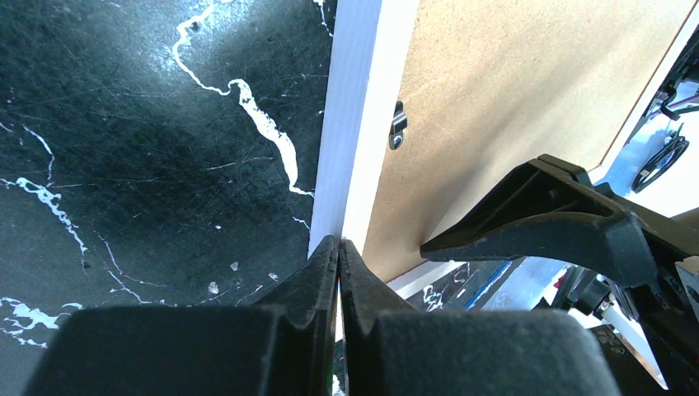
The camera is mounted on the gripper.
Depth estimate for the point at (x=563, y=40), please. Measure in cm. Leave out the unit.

21

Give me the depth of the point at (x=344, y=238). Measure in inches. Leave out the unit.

6

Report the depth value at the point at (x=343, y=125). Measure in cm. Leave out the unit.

13

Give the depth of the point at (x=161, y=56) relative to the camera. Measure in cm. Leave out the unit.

9

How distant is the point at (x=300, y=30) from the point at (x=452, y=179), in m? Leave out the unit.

0.13

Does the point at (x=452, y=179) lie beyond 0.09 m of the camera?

yes

